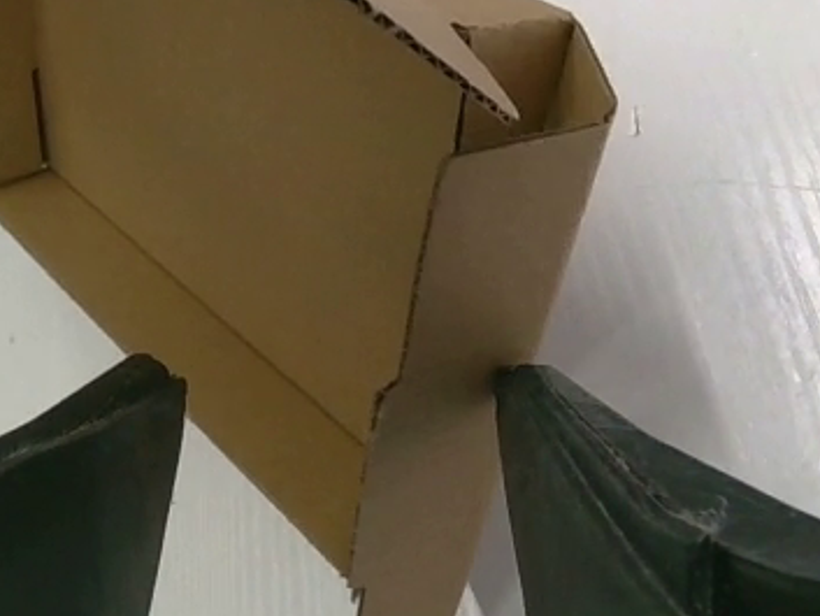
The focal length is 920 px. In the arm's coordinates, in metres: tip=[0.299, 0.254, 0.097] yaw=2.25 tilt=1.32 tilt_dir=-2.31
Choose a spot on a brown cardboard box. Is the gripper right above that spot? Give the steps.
Brown cardboard box: at (293, 145)
Where the gripper would land: (520, 471)
Error right in the picture ≈ -0.022 m
Error up in the picture ≈ 0.060 m
Picture right, in the arm's axes = (cos(yaw), sin(yaw)) = (cos(2.25), sin(2.25)) = (-0.628, 0.778)
Picture up, in the arm's axes = (-sin(yaw), cos(yaw)) = (-0.778, -0.628)
Move = error right × picture right + error up × picture up = -0.022 × (-0.628, 0.778) + 0.060 × (-0.778, -0.628) = (-0.033, -0.055) m
New position = tip + move = (0.299, 0.254) + (-0.033, -0.055) = (0.266, 0.199) m
Length of the move = √((-0.033)² + (-0.055)²) = 0.064 m
Lined up (within 0.02 m)? 0.064 ≥ 0.02, so no
